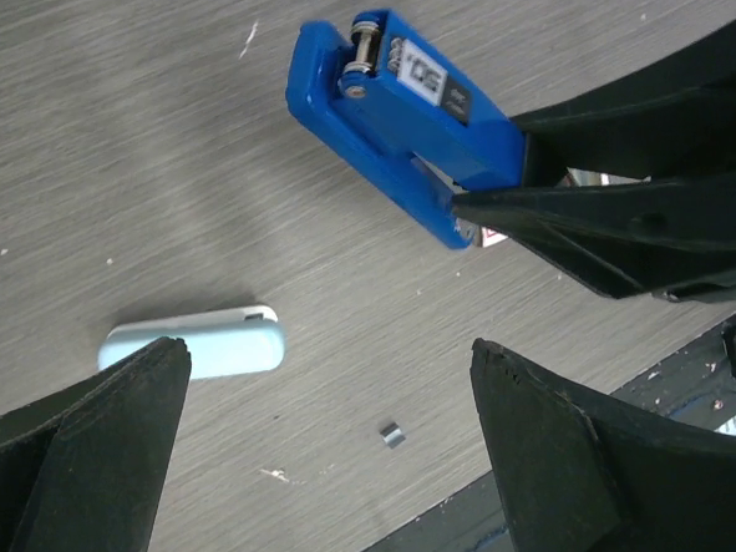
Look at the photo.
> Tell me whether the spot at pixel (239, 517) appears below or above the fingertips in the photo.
Below.
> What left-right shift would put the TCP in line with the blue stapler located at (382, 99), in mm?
Right: 17 mm.
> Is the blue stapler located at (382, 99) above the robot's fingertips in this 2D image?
Yes.
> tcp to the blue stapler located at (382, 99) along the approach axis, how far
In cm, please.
Approx. 5.2 cm.
